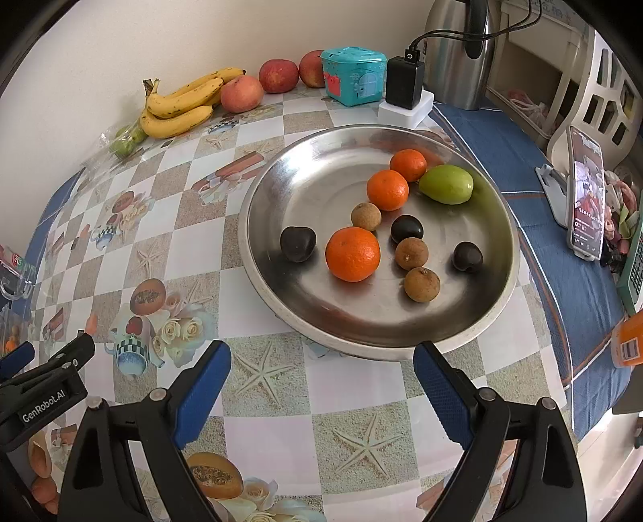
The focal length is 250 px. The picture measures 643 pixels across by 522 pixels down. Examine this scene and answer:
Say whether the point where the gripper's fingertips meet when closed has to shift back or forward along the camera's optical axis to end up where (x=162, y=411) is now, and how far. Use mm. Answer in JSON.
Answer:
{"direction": "back", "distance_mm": 71}

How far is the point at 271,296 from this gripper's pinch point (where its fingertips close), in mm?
47

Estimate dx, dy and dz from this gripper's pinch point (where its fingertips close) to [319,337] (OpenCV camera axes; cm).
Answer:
(-0.2, -0.1, 1.0)

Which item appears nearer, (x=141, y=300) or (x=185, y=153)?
(x=141, y=300)

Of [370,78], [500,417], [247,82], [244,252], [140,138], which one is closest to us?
[500,417]

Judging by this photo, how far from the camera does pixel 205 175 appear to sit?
26.4 cm

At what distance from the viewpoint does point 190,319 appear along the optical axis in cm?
18.7

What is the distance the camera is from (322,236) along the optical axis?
0.208m

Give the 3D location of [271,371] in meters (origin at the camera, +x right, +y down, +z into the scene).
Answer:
(-0.035, 0.068, 0.164)

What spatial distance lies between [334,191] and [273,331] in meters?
0.142

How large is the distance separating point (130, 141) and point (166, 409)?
52.0 centimetres

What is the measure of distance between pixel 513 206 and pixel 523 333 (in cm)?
14.5

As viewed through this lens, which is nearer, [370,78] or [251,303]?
[251,303]

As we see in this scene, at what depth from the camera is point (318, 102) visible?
31.5 cm

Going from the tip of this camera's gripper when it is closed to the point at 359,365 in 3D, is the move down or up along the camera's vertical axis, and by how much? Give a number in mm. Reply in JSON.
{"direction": "down", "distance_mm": 25}

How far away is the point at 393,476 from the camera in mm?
120

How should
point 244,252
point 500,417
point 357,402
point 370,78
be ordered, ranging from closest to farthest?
point 500,417
point 357,402
point 244,252
point 370,78

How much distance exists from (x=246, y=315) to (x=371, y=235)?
112mm

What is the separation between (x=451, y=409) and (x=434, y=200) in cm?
20.0

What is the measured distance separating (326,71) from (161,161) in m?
0.287

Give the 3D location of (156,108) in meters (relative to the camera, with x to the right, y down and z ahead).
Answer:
(-0.293, -0.300, 0.288)

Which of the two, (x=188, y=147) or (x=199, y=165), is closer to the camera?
(x=199, y=165)

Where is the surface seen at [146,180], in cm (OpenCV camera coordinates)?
(-26.4, -14.5, 28.4)

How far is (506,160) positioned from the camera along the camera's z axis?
23.9cm

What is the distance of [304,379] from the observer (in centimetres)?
16.1

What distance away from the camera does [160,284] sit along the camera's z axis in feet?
0.673

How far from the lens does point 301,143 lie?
21.9cm
